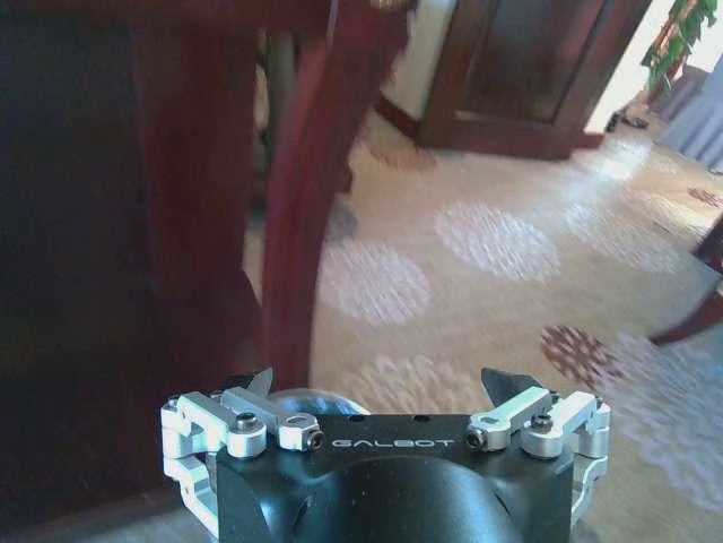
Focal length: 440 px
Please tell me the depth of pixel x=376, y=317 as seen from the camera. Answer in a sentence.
Judging by eye, pixel x=376, y=317 is 1.07 metres from the camera.
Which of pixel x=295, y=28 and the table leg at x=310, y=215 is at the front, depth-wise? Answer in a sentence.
Out of pixel x=295, y=28 and the table leg at x=310, y=215, closest to the camera is pixel x=295, y=28.
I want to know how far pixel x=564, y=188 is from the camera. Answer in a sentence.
The camera sees pixel x=564, y=188 at a depth of 1.96 metres.
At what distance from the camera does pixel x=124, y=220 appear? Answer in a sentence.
Pixel x=124, y=220 appears at a camera distance of 0.77 metres.
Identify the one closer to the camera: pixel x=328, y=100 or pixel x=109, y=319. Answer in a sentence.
For pixel x=328, y=100 versus pixel x=109, y=319, closer to the camera is pixel x=328, y=100.
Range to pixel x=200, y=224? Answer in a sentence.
Pixel x=200, y=224 sits 0.83 metres from the camera.
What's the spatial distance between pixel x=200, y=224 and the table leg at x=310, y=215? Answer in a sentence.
Between pixel x=200, y=224 and the table leg at x=310, y=215, the distance is 0.43 metres.
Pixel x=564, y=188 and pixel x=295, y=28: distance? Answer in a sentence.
Pixel x=564, y=188 and pixel x=295, y=28 are 1.93 metres apart.
